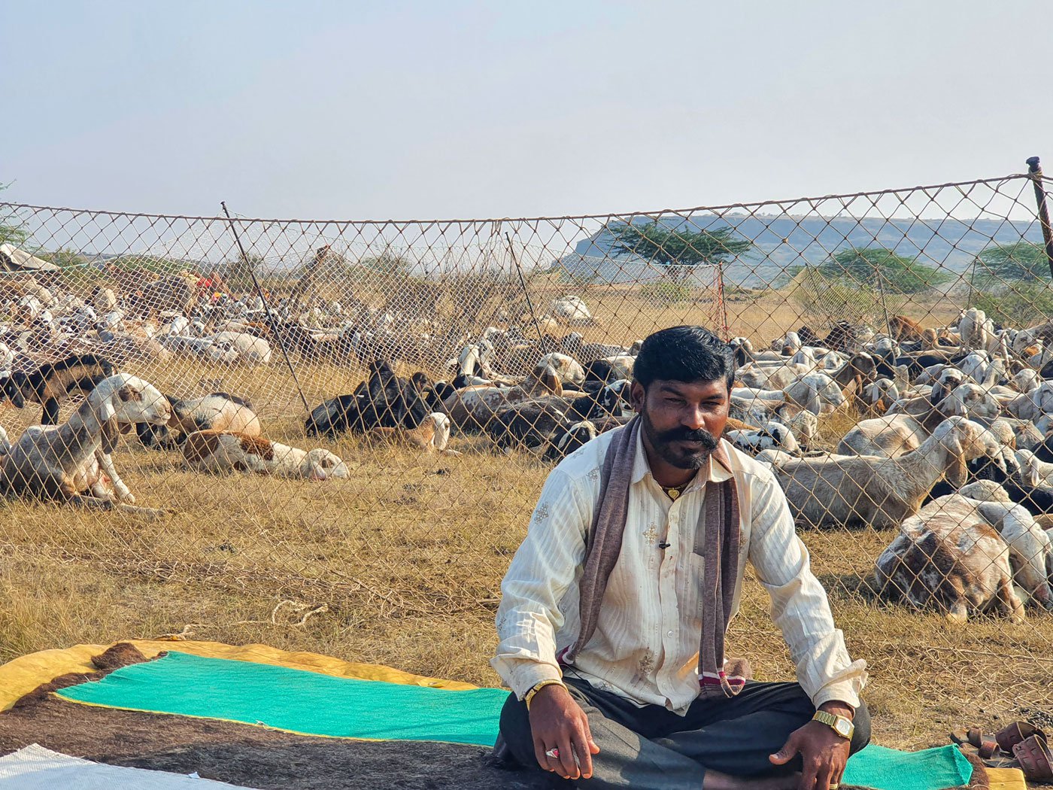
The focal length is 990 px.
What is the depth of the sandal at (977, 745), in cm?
354.7
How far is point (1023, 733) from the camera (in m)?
3.463
